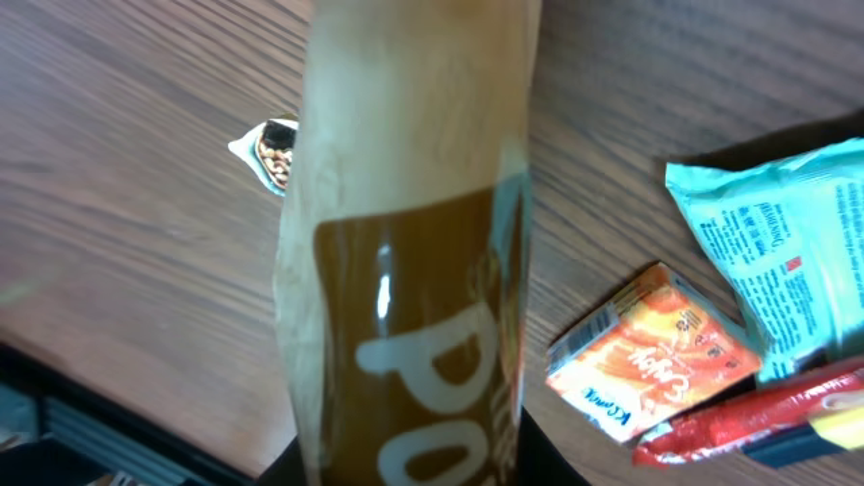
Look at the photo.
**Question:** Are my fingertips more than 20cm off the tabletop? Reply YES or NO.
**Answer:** NO.

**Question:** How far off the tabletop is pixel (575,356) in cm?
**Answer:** Its height is 2.1cm.

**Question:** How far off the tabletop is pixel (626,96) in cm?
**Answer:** Its height is 0.0cm.

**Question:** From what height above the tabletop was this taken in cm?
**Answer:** The camera is at 18.3cm.

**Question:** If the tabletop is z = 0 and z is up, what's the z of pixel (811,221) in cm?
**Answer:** It's 2.0cm up.

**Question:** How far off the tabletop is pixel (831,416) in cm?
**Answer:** Its height is 1.8cm.

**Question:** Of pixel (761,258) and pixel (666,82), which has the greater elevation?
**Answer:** It's pixel (761,258).

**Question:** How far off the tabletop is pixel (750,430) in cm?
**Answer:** It's 1.8cm up.

